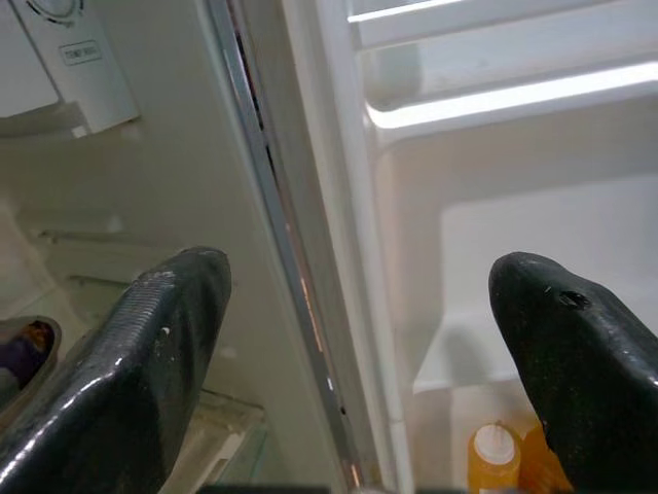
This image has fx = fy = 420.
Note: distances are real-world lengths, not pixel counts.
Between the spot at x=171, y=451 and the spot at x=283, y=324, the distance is 0.303 m.
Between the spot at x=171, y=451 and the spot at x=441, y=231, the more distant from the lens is the spot at x=441, y=231.
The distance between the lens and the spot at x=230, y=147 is 0.288 m.
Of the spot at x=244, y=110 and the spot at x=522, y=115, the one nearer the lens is the spot at x=522, y=115.
